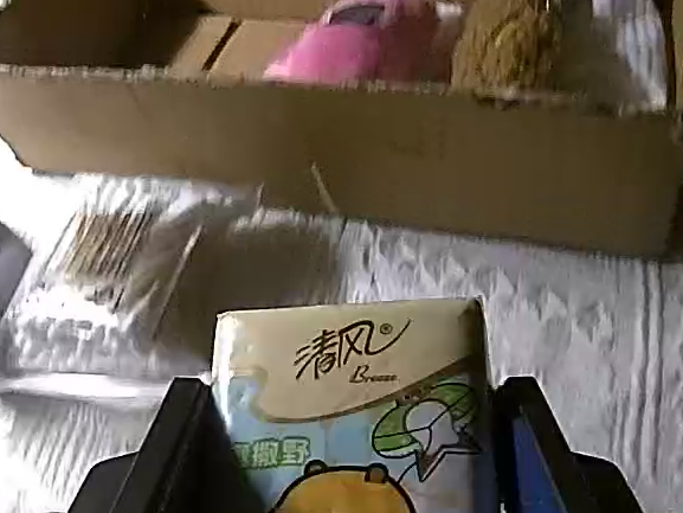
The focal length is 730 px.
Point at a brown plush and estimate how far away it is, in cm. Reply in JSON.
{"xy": [510, 34], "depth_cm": 22.3}
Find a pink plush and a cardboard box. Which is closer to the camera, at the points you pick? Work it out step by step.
Pink plush: at (378, 34), depth ~ 24.9 cm
Cardboard box: at (516, 168), depth ~ 20.0 cm
Compare the depths: 20.0 < 24.9
Answer: cardboard box
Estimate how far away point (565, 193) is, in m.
0.203
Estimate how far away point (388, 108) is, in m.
0.194
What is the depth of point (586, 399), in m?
0.192
